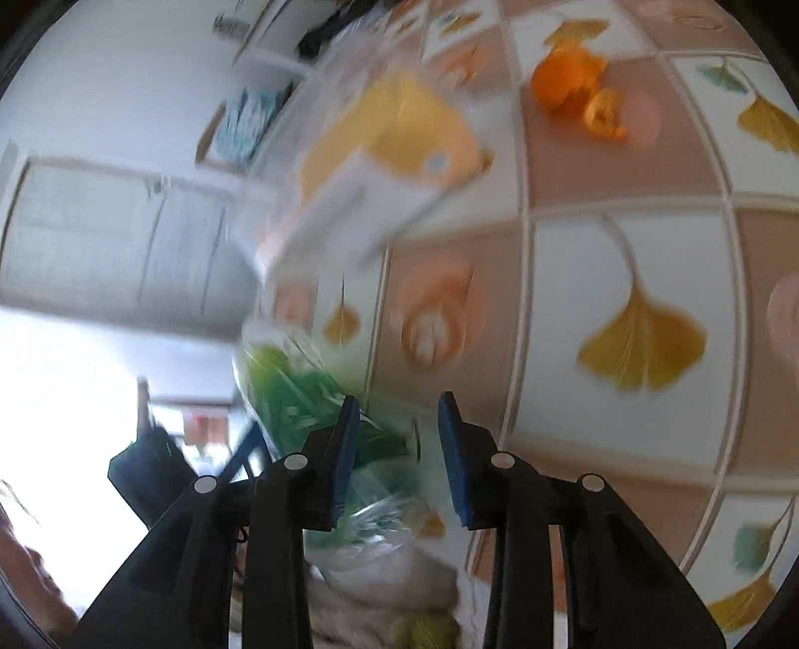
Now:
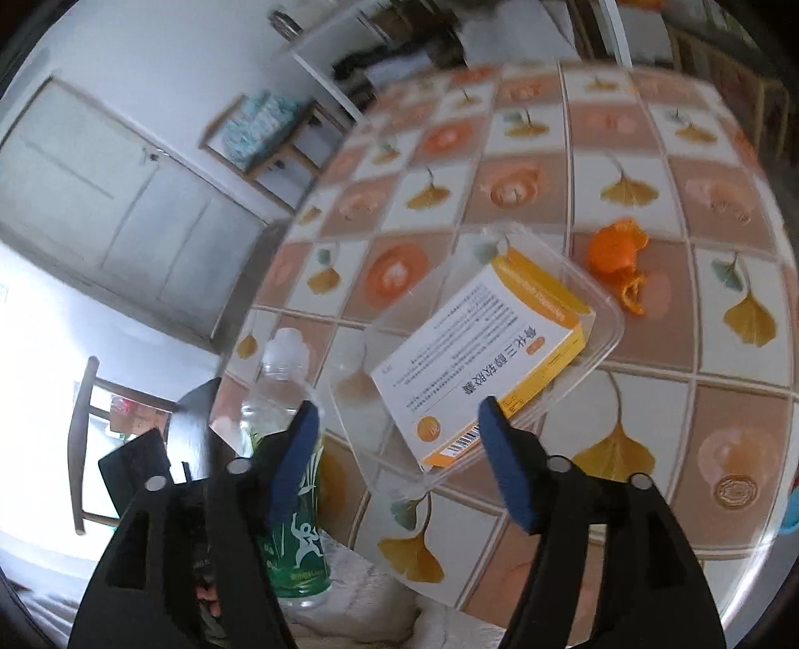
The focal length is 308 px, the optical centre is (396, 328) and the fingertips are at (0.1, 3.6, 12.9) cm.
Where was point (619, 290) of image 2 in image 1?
[582, 118]
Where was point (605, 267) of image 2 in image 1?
[555, 99]
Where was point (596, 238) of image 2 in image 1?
[537, 74]
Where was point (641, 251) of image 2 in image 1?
[603, 76]
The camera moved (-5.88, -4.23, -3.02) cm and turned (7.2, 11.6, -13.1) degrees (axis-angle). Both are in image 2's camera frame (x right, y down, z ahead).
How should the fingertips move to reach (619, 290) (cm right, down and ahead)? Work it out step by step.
Same point in image 1: (582, 118)
Lens distortion: large, but it mostly cancels out here
Without the rotation = (582, 118) rotated by (-7.2, -11.6, 13.1) degrees = (528, 220)
Parallax in x = 528 - 619 = -91 px
Pixels from centre = 528 - 396 = 132 px
Depth = (focal length × move right - pixels from centre × move ahead) / parallax = (308 × (-5.88) - 132 × (-3.02)) / (-91) = (-1811.04 - (-398.64)) / (-91) = -1412.4 / (-91) = 15.5 cm
Right of the camera ≈ 14.0 cm
Down from the camera ≈ -2.4 cm
Offset = (right, down, depth) - fingertips = (14.0, -2.4, 15.5) - (0.1, 3.6, 12.9) = (13.9, -6.0, 2.6) cm
Is that point where the fingertips would close? no
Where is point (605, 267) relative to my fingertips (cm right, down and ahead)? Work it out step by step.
Same point in image 1: (555, 99)
Lens distortion: large, but it mostly cancels out here
Without the rotation = (555, 99) rotated by (-7.2, -11.6, 13.1) degrees = (510, 198)
Parallax in x = 510 - 605 = -95 px
Pixels from centre = 510 - 396 = 114 px
Depth = (focal length × move right - pixels from centre × move ahead) / parallax = (308 × (-5.88) - 114 × (-3.02)) / (-95) = (-1811.04 - (-344.28)) / (-95) = -1466.76 / (-95) = 15.4 cm
Right of the camera ≈ 12.8 cm
Down from the camera ≈ -3.7 cm
Offset = (right, down, depth) - fingertips = (12.8, -3.7, 15.4) - (0.1, 3.6, 12.9) = (12.7, -7.3, 2.5) cm
Is that point where the fingertips would close? no
